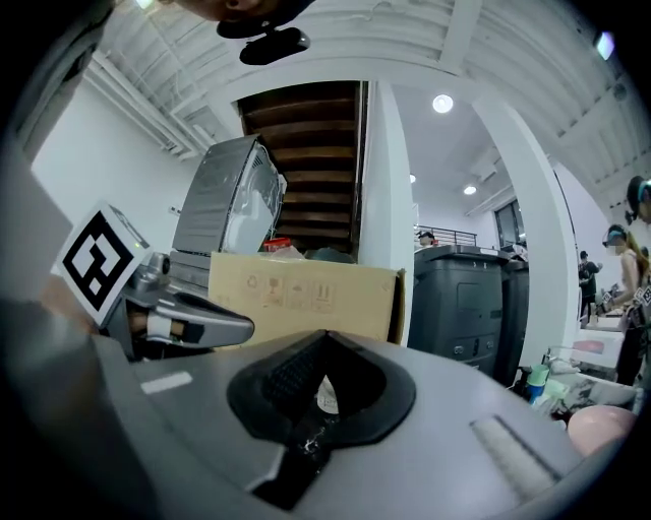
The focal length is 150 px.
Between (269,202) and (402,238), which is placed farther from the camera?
(269,202)

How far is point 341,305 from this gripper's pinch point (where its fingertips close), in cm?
23.9

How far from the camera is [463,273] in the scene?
23.22 inches

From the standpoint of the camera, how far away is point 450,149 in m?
3.227

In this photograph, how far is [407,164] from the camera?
0.604m

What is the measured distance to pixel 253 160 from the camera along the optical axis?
828mm

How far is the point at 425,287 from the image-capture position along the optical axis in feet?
2.198

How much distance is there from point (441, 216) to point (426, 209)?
0.728m

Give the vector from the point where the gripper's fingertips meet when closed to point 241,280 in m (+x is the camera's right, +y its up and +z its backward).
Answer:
(-0.213, -0.009, -0.254)

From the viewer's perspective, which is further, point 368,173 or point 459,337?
point 368,173

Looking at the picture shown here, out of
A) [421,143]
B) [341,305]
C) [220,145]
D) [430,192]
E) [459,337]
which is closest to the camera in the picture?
[341,305]

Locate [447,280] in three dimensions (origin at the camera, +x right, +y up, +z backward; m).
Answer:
(0.546, -0.112, -0.601)

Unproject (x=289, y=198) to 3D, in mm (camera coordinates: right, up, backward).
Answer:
(-505, 760, -1911)

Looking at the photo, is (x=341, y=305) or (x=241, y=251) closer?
(x=341, y=305)

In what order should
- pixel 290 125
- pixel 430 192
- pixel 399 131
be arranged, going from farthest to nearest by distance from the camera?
pixel 430 192
pixel 290 125
pixel 399 131

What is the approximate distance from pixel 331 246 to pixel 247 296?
212.1 centimetres

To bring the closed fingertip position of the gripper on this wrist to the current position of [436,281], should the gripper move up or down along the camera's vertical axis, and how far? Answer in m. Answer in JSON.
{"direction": "down", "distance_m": 0.065}

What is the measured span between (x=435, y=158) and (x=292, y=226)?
4.900 meters

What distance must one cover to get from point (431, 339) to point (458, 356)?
0.161m

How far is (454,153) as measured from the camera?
3.296m

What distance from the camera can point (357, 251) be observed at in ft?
7.896

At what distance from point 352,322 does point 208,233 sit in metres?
0.857

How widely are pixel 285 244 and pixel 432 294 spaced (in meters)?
0.709

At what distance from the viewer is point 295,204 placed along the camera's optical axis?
6.494 ft

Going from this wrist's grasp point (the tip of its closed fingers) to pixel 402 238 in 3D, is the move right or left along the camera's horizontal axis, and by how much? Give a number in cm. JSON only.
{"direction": "right", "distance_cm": 28.9}

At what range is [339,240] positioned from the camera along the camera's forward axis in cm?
229.6

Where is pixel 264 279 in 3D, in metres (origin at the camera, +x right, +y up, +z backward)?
(-0.151, -0.056, -0.352)
